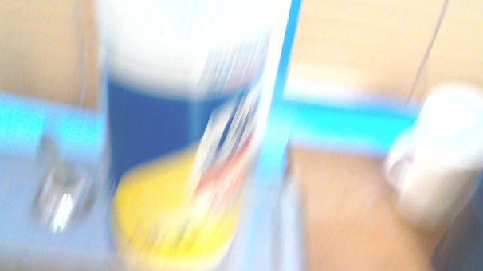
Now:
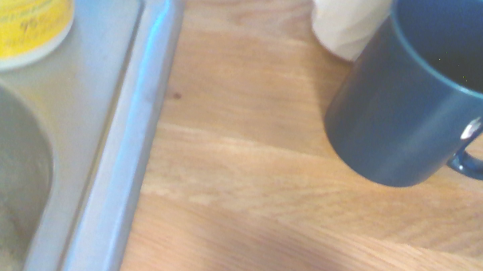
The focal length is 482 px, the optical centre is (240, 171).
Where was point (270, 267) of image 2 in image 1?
out of view
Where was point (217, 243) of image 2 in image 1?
out of view
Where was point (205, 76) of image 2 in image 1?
[330, 253]
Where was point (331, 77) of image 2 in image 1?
[422, 241]
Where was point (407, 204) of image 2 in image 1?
out of view
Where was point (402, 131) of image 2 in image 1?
out of view
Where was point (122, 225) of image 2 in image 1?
out of view
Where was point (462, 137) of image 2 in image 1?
out of view
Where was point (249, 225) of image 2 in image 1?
out of view
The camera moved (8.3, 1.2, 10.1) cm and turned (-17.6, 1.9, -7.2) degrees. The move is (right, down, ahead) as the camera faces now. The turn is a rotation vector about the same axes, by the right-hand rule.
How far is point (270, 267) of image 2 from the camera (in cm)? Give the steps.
Match in image 1: out of view, so can't triangulate
Estimated depth ≈ 25.5 cm
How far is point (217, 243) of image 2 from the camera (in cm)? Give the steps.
Match in image 1: out of view, so can't triangulate
Estimated depth ≈ 25.4 cm
